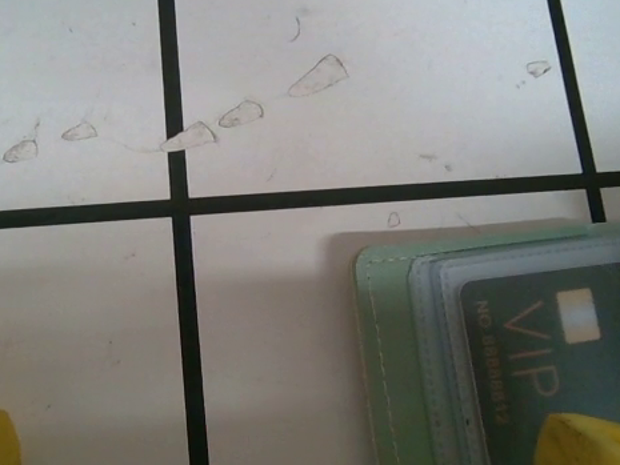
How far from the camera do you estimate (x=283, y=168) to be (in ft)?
0.395

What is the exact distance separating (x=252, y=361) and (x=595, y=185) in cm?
9.4

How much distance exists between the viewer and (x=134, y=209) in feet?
0.367

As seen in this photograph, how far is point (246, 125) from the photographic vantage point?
0.121 metres

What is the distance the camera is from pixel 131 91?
11.7 centimetres

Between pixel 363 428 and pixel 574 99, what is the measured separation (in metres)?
0.097

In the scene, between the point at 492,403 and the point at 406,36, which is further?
the point at 406,36

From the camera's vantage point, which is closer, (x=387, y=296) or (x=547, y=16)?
(x=387, y=296)

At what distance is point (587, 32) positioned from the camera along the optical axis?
144 millimetres

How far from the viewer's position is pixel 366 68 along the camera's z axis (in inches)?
5.09

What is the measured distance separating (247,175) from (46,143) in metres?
0.044

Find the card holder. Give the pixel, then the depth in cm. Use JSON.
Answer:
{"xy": [386, 391], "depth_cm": 11.2}

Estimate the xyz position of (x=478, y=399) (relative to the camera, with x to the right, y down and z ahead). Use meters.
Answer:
(0.034, 0.034, 0.108)

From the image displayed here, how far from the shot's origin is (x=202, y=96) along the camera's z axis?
0.120 m

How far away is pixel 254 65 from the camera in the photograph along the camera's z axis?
12.4 cm

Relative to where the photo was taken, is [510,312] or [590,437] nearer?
[590,437]

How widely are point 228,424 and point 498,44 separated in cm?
11.2

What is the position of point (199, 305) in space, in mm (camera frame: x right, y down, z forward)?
(-24, 16, 111)
